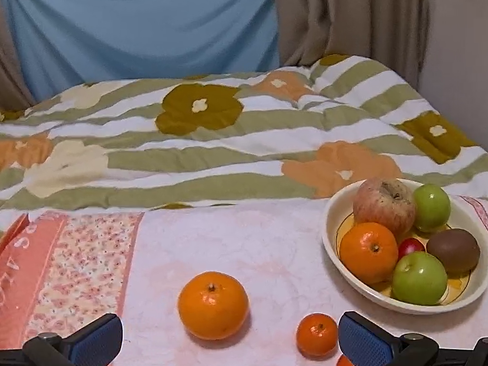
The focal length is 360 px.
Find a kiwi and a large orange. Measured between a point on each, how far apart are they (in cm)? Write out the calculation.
Kiwi: at (456, 248), depth ≈ 31.8 cm
Large orange: at (213, 304), depth ≈ 29.1 cm
Gap in the image plane ≈ 25.2 cm
Depth gap = 31.8 - 29.1 = 2.7 cm
Total distance = sqrt(gap in the image plane^2 + depth gap^2) = sqrt(25.2^2 + 2.7^2) = 25.3 cm
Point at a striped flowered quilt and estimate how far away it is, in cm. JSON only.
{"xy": [144, 144], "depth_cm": 91.2}
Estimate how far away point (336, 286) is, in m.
0.34
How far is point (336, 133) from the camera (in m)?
0.87
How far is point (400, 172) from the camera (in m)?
0.76
